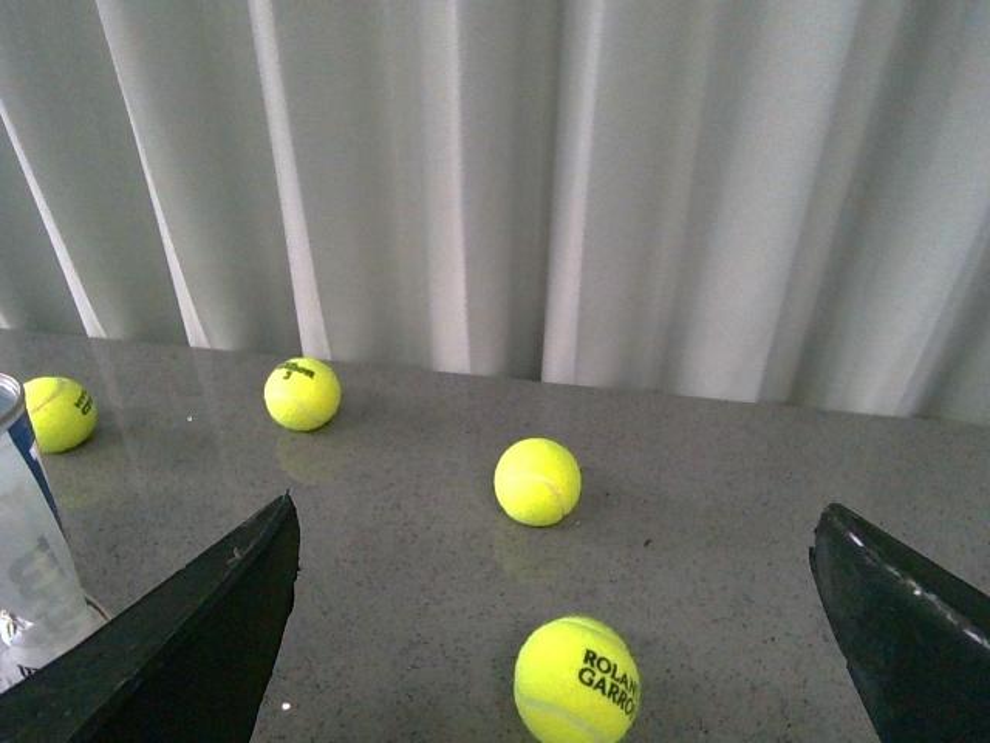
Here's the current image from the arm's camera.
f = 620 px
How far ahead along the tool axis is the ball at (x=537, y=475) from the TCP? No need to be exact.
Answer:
Close to 0.28 m.
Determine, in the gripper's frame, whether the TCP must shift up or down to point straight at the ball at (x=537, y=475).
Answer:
Shift down.
